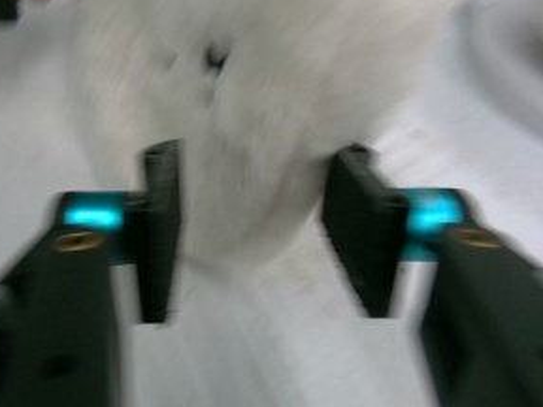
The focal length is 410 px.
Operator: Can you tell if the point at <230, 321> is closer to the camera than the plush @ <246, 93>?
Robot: No
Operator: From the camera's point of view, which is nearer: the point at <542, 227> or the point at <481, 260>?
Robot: That's the point at <481, 260>.
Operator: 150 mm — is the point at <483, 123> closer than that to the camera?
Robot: No
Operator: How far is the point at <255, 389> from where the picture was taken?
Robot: The depth is 132 mm.
